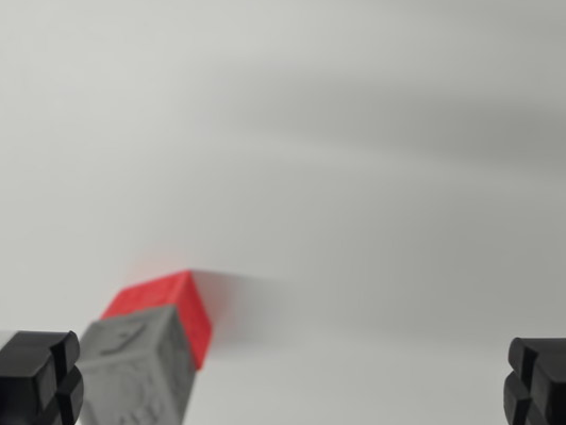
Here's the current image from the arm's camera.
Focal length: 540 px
From where this photo was taken, how far away is point <16, 357>? In millimetres, please. No need to be exact. Just the number. -> 105
From the camera, how far is point <218, 251>? In millimetres, please. No need to be exact. Just the number. -> 390
Compute the depth of point <135, 246> in camera coordinates. In millimetres, please. No need to be exact. Just the number. -> 390
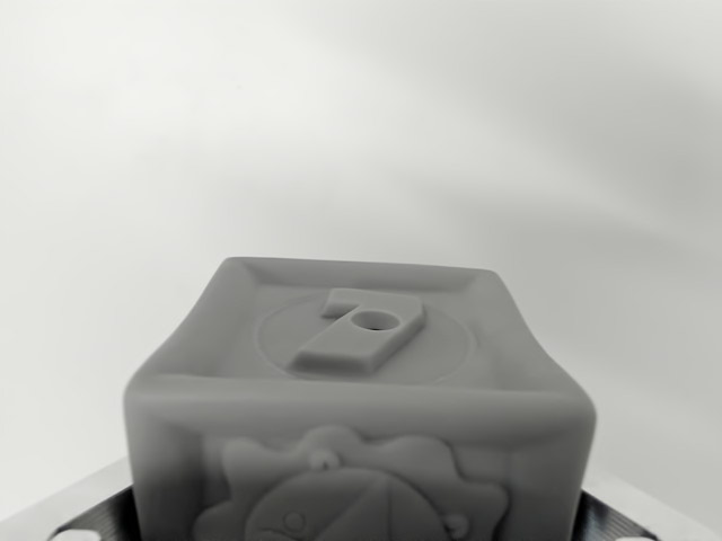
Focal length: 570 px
From where this photo was taken, how far away is point <586, 313>? In millimetres, please. No need to be exact. Just the number. -> 250
From the camera, how far is point <245, 157>? In millimetres, please. No need to be exact. Just the number. -> 233
Compute the depth of point <661, 347> in camera coordinates. In millimetres, please. No need to be exact. Just the number. -> 254
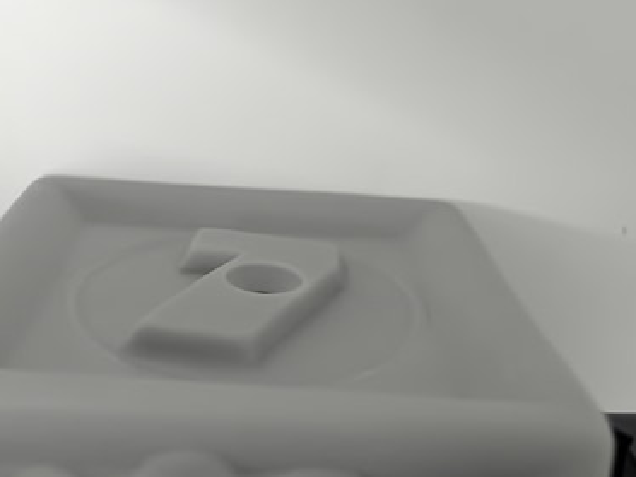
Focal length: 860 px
From where this photo was taken, how far away is point <48, 12>? In millimetres, please. No need to be exact. Just the number. -> 102
From the camera, how far is point <163, 238>? In millimetres, please. No need to be exact. Just the number. -> 105
Compute the depth of point <435, 122> in camera coordinates. In millimetres, please. No need to be exact. Just the number. -> 109
